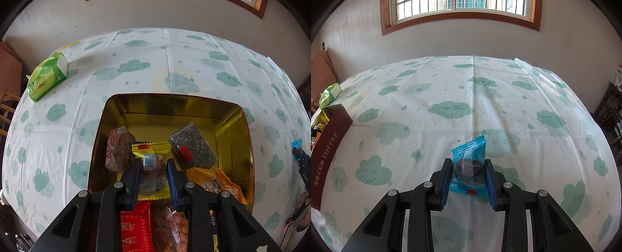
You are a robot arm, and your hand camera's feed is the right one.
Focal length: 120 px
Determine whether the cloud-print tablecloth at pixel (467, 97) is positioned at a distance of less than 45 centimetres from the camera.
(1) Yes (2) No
1
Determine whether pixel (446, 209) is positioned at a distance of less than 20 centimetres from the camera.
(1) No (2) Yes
2
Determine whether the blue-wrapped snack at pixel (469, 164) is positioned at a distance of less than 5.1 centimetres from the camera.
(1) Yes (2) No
2
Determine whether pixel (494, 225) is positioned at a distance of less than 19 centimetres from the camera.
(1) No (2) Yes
2
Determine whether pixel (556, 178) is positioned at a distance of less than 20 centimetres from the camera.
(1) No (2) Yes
2
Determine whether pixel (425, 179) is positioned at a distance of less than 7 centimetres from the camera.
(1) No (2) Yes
1
